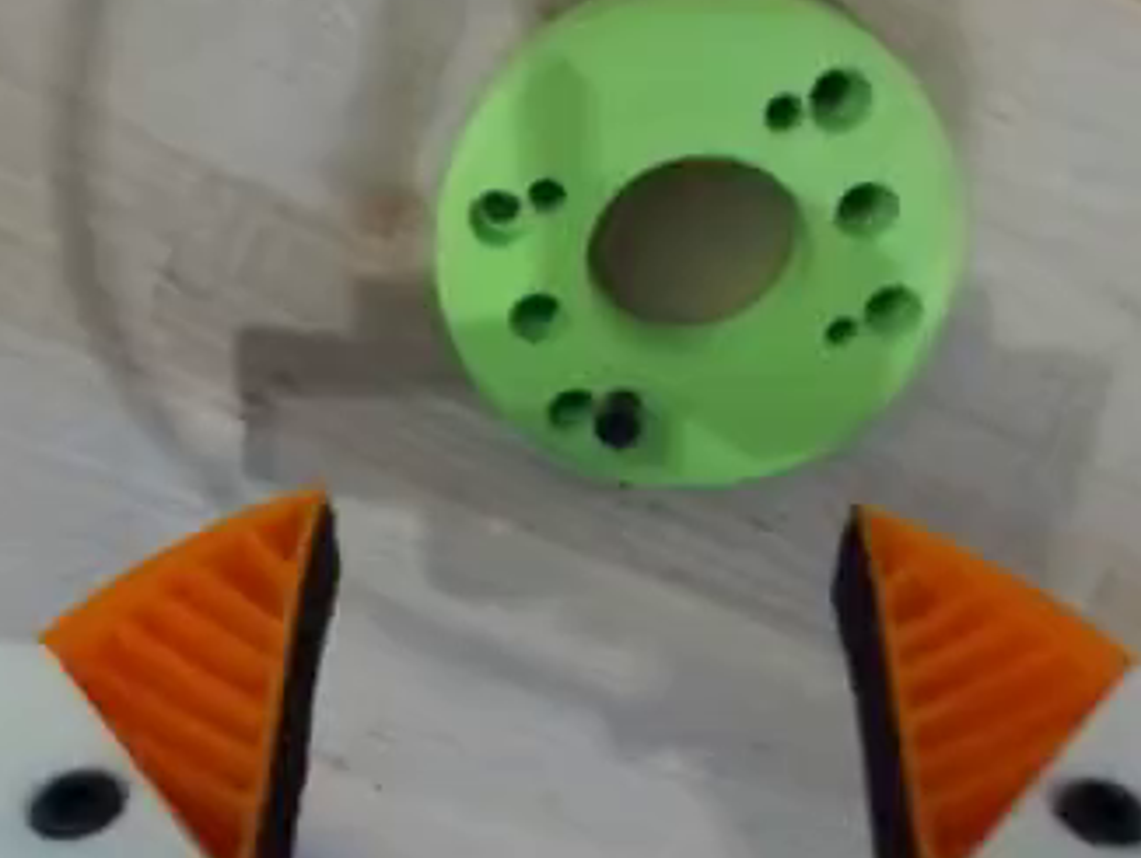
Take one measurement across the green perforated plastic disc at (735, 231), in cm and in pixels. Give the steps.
Physical size: about 8.8 cm
Opposite edges: (439, 231), (964, 231)
Apparent size = 964 - 439 = 525 px
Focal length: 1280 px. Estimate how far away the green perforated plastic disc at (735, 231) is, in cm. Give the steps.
Depth = focal length * physical size / apparent size = 1280 * 8.8 / 525 = 21.5 cm
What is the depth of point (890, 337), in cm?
22.2
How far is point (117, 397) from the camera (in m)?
0.25
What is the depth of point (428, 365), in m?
0.25
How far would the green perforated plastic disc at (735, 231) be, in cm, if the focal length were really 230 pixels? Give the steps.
Depth = focal length * physical size / apparent size = 230 * 8.8 / 525 = 3.9 cm
